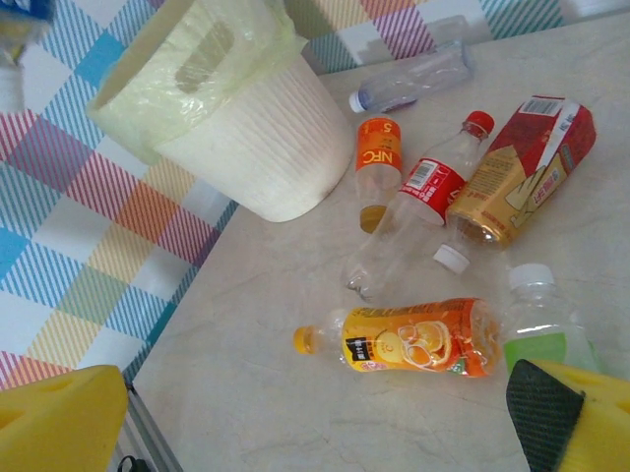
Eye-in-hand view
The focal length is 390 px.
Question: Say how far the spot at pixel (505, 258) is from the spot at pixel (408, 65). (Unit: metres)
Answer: I get 0.331 m.

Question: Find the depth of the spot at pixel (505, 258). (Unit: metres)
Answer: I'd estimate 0.369 m.

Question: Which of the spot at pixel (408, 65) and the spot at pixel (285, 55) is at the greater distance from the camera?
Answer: It would be the spot at pixel (408, 65).

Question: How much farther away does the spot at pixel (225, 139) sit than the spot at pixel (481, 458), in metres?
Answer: The spot at pixel (225, 139) is farther by 0.173 m.

